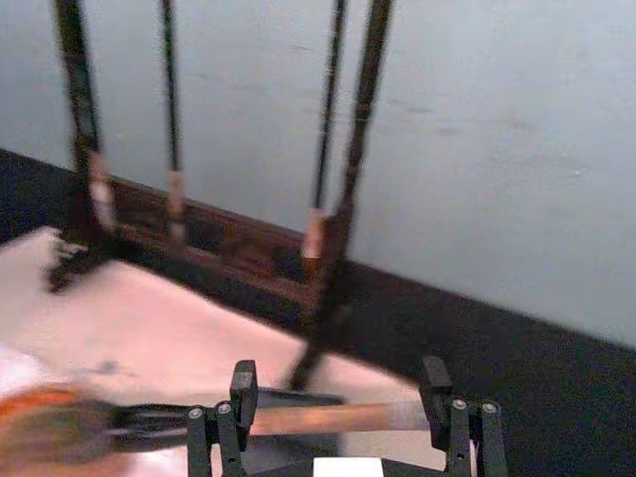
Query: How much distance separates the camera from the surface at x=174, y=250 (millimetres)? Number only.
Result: 366
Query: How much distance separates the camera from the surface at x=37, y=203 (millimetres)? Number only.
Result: 545
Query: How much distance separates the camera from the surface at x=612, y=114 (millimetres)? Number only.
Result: 335
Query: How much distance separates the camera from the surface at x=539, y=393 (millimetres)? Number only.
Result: 335
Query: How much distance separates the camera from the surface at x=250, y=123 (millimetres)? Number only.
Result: 485
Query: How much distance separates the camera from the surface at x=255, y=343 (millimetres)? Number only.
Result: 358
